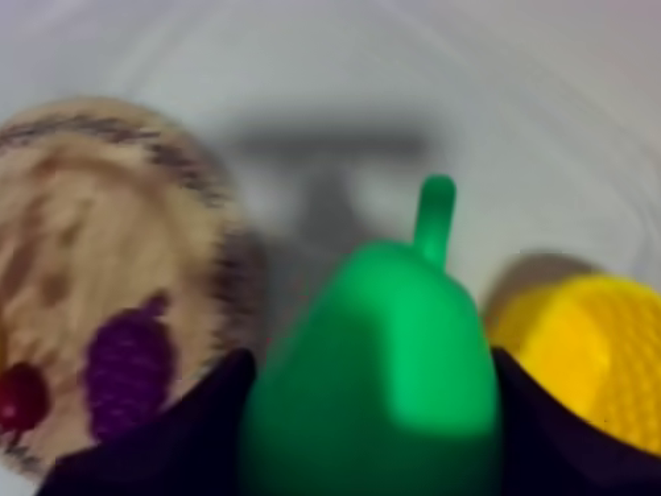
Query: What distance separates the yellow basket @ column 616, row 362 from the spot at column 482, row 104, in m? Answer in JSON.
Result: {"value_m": 0.259}
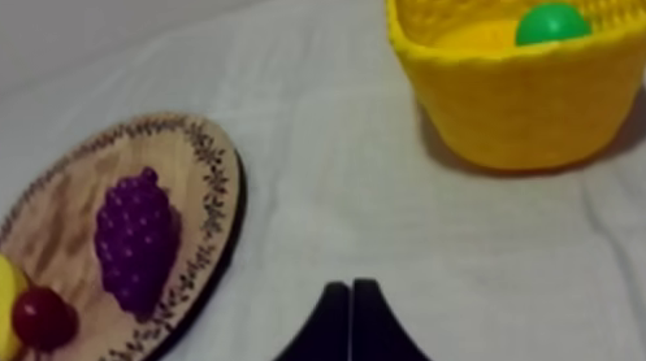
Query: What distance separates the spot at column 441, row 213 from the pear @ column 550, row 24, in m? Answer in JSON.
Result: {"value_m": 0.176}
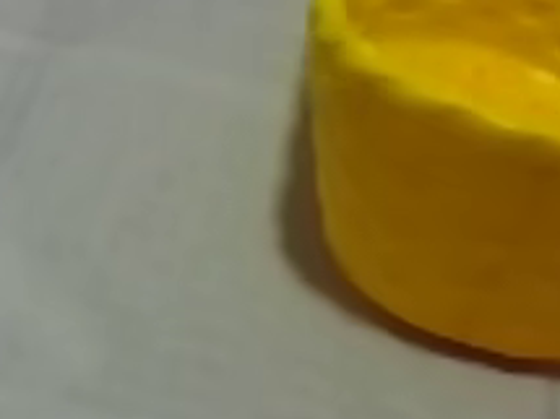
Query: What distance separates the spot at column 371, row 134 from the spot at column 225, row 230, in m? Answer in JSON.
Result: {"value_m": 0.098}
